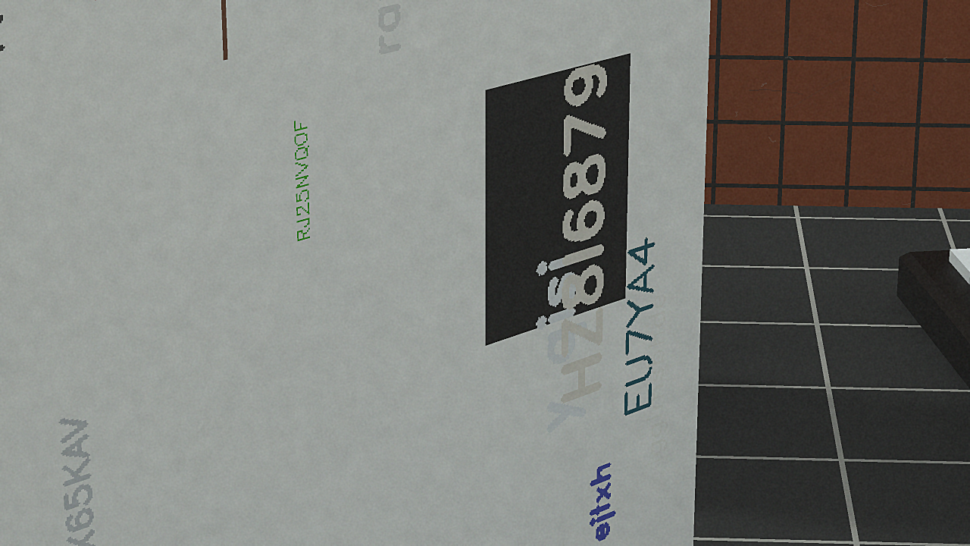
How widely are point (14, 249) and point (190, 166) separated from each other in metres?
0.02

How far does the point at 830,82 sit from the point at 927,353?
37.0 cm

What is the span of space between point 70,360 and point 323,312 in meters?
0.04

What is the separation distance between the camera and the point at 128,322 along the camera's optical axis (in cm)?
29.4

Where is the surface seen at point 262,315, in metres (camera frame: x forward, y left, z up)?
(0.308, 0.027, -0.005)

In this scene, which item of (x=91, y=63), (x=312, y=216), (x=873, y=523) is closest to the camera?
(x=91, y=63)

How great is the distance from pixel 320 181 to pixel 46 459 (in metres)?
0.05

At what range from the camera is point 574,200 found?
0.34 meters

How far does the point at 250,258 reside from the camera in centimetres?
30.4

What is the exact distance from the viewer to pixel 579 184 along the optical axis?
1.114 feet

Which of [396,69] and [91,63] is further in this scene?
[396,69]

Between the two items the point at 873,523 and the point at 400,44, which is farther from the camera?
the point at 873,523

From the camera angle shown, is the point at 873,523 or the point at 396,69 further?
the point at 873,523

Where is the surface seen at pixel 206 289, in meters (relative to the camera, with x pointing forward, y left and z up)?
(0.301, 0.033, -0.002)

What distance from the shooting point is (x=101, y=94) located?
283 millimetres

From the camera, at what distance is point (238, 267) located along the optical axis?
0.30 m

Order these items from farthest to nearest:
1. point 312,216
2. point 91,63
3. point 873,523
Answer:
point 873,523, point 312,216, point 91,63

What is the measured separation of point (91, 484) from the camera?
297 millimetres

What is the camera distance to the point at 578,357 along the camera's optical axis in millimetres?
348

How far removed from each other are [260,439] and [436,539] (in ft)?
0.12

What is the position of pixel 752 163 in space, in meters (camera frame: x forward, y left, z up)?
(0.962, -0.101, 0.041)

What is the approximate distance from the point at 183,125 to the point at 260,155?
12 mm

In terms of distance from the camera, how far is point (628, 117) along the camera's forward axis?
1.124 feet
